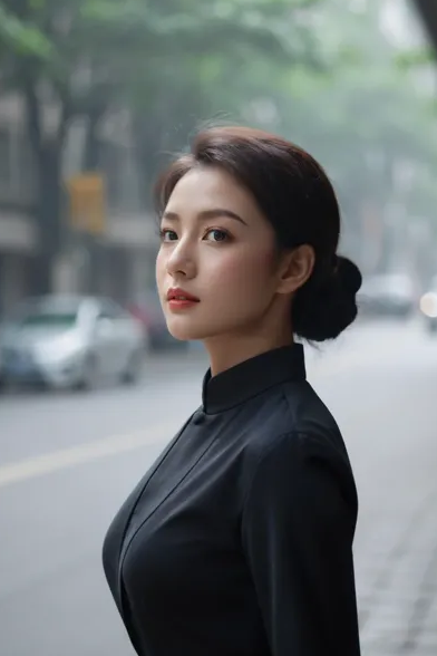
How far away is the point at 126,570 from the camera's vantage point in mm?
1759

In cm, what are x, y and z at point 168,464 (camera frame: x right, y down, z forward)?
(-6, 17, 185)

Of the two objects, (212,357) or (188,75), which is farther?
(188,75)

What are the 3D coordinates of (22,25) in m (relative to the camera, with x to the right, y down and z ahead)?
(-2.72, -4.21, 20.99)

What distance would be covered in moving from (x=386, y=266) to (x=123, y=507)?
55.2m

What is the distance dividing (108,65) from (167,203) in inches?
970

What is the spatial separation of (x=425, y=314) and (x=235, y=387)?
36291 mm

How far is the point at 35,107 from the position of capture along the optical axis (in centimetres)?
2708

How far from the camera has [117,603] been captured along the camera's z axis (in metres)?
1.83

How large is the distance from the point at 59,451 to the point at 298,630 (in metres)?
11.6

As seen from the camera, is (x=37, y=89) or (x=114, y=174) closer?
(x=37, y=89)

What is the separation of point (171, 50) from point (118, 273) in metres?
17.5

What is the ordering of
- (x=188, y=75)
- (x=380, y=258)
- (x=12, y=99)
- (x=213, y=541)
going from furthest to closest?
(x=380, y=258) → (x=12, y=99) → (x=188, y=75) → (x=213, y=541)

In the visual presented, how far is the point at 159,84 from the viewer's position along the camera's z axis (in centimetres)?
2694

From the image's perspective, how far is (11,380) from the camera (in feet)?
68.4

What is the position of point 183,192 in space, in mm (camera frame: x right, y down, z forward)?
(-42, -162, 1803)

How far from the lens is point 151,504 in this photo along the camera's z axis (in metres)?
1.80

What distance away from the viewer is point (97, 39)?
81.4 ft

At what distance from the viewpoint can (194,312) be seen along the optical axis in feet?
5.86

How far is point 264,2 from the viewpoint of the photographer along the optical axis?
24677 millimetres

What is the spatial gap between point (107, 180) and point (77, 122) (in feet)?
23.2

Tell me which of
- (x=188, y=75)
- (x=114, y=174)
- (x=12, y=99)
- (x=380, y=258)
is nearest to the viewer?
(x=188, y=75)

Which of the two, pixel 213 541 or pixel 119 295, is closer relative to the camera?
pixel 213 541
